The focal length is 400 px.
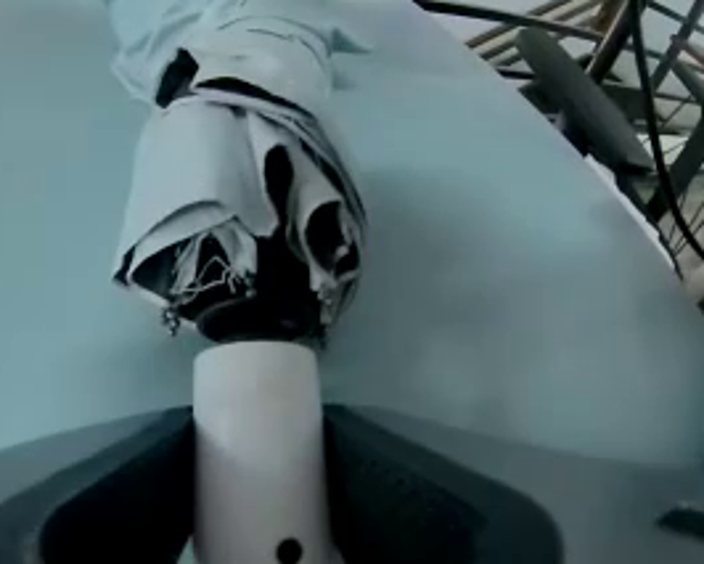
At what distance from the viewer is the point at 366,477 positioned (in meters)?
0.085

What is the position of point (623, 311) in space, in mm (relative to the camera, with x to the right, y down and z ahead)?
(142, 19, 202)

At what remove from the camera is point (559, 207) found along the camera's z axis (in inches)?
9.32

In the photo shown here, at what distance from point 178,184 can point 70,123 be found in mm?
135

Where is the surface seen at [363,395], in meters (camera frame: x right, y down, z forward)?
(0.005, 0.038, 0.136)

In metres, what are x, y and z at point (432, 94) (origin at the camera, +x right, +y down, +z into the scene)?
(0.063, -0.134, 0.275)

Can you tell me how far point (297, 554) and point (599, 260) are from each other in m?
0.213

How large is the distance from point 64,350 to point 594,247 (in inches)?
10.29

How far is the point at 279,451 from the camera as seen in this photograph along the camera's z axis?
8.9cm

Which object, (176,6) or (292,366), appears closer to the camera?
(292,366)

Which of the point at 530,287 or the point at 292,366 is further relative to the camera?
the point at 530,287

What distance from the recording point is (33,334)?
107 mm

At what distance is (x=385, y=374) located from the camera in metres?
0.143

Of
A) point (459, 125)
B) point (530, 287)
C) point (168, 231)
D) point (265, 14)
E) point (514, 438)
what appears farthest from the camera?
point (459, 125)

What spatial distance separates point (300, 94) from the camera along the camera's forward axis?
0.320 feet

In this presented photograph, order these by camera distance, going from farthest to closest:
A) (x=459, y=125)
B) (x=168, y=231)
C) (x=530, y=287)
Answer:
(x=459, y=125) > (x=530, y=287) > (x=168, y=231)

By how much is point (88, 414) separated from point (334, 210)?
94 millimetres

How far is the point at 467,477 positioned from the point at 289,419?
0.133 feet

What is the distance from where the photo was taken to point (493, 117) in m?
0.279

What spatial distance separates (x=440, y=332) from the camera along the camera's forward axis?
0.160m

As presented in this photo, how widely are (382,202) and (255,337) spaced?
11.2 cm

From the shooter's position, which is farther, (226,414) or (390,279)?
(390,279)

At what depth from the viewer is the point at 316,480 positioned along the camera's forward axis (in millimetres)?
93
